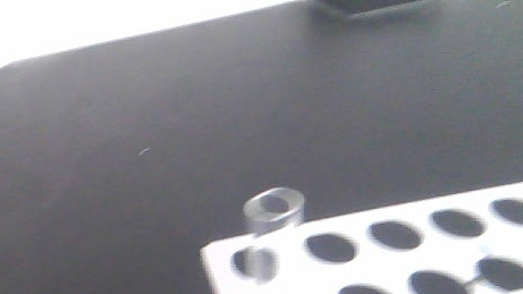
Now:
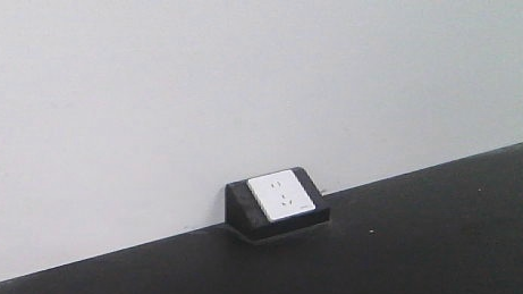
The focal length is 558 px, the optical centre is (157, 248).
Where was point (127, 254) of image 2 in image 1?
[186, 32]
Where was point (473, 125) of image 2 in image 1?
out of view
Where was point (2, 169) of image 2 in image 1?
out of view
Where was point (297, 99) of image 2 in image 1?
out of view
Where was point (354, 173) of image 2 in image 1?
out of view
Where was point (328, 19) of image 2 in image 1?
out of view
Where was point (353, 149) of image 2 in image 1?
out of view
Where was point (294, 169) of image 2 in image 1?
out of view
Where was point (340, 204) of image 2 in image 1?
out of view
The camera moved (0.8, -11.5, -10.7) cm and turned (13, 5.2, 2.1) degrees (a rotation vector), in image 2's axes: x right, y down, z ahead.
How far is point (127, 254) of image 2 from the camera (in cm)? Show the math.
Same point in image 1: (186, 32)
Lens distortion: small
With the camera's turn undone = (186, 32) rotated by (-13, -5.2, -2.1) degrees = (130, 168)
Shift in y = 168 − 254 = -86 px
Pixels from centre = 168 − 248 = -80 px
Depth = (focal length × move down − pixels from centre × move ahead) ÷ shift = (558 × (-11.5) − (-80) × (-10.7)) ÷ (-86) = (-6417 − 856) ÷ (-86) = -7273 ÷ (-86) = 84.6 cm
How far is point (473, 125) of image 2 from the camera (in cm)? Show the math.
Same point in image 1: out of view, so can't triangulate
Depth ≈ 108.6 cm
